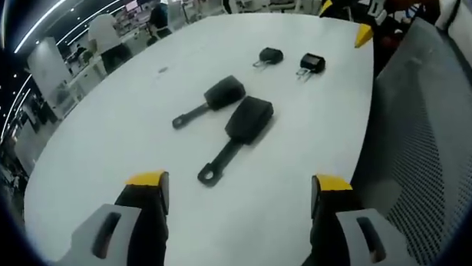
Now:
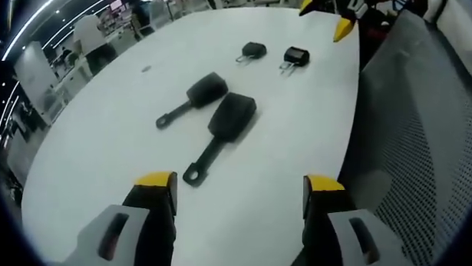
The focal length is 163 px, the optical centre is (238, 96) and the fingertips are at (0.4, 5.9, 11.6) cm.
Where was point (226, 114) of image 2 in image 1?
[244, 117]
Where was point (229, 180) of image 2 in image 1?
[243, 181]
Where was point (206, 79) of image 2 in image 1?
[223, 82]
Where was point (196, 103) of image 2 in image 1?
[214, 105]
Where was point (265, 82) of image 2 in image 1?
[282, 87]
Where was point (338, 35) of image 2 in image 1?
[359, 41]
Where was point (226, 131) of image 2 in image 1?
[243, 133]
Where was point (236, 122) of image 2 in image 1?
[252, 125]
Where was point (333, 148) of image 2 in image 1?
[346, 153]
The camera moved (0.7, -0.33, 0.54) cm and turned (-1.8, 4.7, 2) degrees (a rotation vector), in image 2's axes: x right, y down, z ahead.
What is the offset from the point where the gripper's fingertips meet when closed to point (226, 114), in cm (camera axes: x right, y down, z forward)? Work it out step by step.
Match in image 1: (244, 117)
Lens distortion: small
Without the rotation = (244, 117) rotated by (1.8, -4.7, -2) degrees = (231, 112)
Disparity in x = 231 − 226 = 5 px, too small to triangulate
Estimated depth ≈ 24.4 cm
Right of the camera = (x − centre x) × depth ÷ focal length = (226 − 238) × 24.4 ÷ 163 = -1.8 cm
Down from the camera = (y − centre y) × depth ÷ focal length = (114 − 96) × 24.4 ÷ 163 = 2.7 cm
From the fingertips = (right, down, depth) − fingertips = (-1.8, 2.7, 24.4) − (0.4, 5.9, 11.6) = (-2.2, -3.2, 12.8) cm
Between the fingers? no
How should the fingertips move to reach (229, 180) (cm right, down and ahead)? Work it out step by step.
Match in image 1: (243, 181)
Lens distortion: small
Without the rotation = (243, 181) rotated by (1.8, -4.7, -2) degrees = (232, 175)
Disparity in y = 175 − 180 = -5 px, too small to triangulate
Estimated depth ≈ 19.0 cm
Right of the camera ≈ -1.2 cm
Down from the camera ≈ 10.8 cm
From the fingertips = (right, down, depth) − fingertips = (-1.2, 10.8, 19.0) − (0.4, 5.9, 11.6) = (-1.6, 4.9, 7.4) cm
Between the fingers? no
